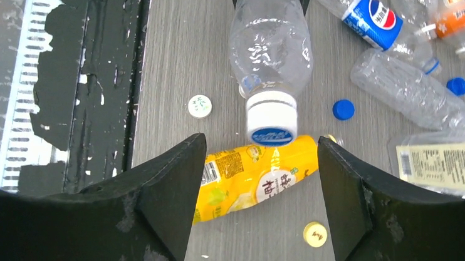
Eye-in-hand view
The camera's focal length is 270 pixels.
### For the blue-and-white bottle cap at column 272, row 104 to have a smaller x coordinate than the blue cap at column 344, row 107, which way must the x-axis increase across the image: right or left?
Right.

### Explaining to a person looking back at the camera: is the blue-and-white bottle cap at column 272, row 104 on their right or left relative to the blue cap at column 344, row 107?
Right.

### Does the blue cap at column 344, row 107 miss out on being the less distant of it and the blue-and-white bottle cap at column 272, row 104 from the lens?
Yes.

